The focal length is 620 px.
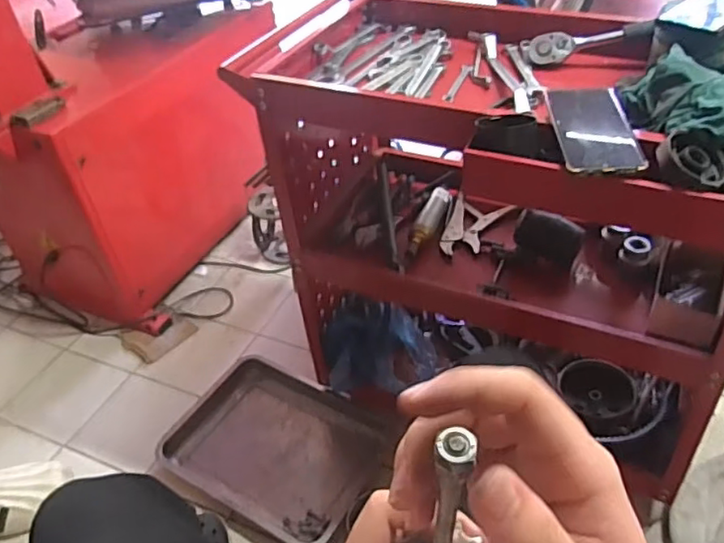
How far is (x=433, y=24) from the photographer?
3.306ft

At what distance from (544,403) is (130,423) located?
124.0cm

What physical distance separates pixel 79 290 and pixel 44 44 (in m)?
0.60

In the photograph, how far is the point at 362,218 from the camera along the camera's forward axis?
1100 mm

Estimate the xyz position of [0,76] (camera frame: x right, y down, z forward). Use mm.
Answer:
(-648, -350, 1137)

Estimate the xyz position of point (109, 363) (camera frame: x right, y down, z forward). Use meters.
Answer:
(-0.555, 0.203, 1.387)

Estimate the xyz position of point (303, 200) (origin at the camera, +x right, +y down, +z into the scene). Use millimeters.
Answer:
(-93, -114, 999)

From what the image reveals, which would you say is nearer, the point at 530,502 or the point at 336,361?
the point at 530,502

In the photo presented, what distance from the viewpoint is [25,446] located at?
1233 mm

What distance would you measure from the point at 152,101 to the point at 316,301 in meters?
0.79

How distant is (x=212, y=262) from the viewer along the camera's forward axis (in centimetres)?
158.9

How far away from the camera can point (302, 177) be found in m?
0.98

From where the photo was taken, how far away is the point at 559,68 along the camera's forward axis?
2.950 ft

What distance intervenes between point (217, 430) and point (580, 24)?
3.161 feet

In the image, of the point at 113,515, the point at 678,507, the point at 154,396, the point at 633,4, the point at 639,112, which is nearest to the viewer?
the point at 113,515

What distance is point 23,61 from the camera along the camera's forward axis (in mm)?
1161

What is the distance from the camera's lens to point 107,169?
156.2cm

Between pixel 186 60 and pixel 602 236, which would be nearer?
pixel 602 236

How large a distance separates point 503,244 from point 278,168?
0.39 metres

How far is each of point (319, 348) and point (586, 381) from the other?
0.48 meters

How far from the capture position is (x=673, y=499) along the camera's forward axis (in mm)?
954

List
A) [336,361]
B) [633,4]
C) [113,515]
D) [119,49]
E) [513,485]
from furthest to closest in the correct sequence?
1. [633,4]
2. [119,49]
3. [336,361]
4. [113,515]
5. [513,485]

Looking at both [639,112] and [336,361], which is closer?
[639,112]
